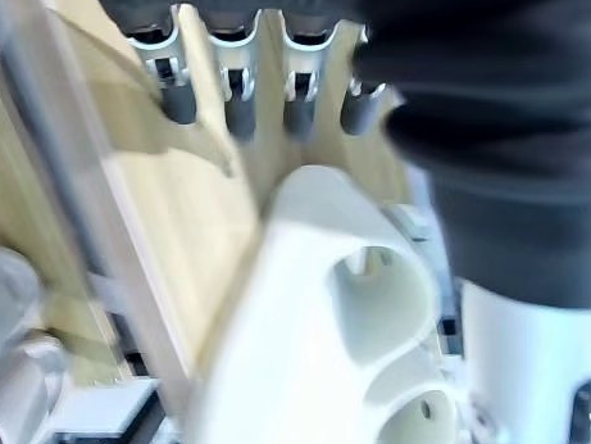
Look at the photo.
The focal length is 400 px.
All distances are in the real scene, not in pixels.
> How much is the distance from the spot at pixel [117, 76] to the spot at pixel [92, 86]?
1.3 centimetres
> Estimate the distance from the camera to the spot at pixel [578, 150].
6.0 centimetres
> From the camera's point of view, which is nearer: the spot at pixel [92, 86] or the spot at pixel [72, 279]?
the spot at pixel [92, 86]
